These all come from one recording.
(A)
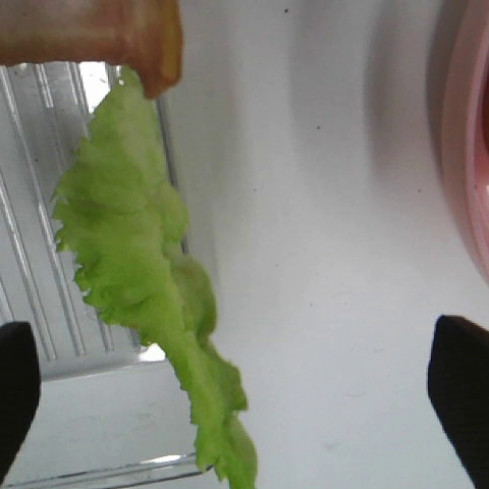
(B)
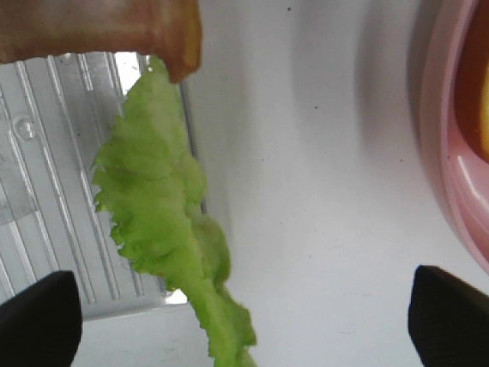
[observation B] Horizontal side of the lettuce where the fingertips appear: right
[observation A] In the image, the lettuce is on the left.
